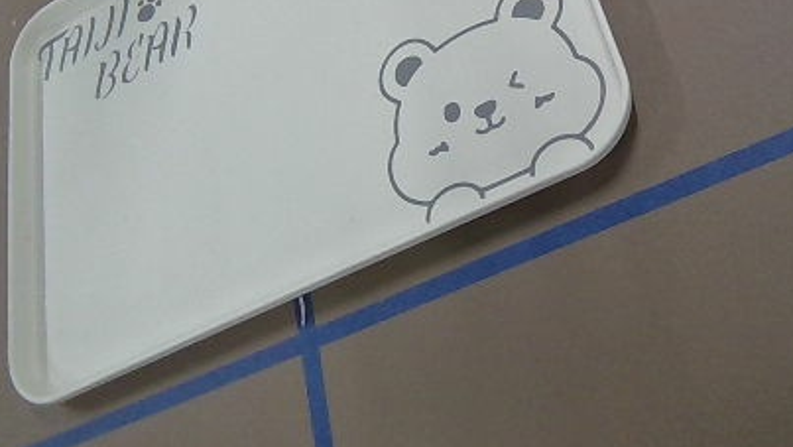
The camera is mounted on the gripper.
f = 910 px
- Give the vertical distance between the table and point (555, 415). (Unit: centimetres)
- 0.0 cm
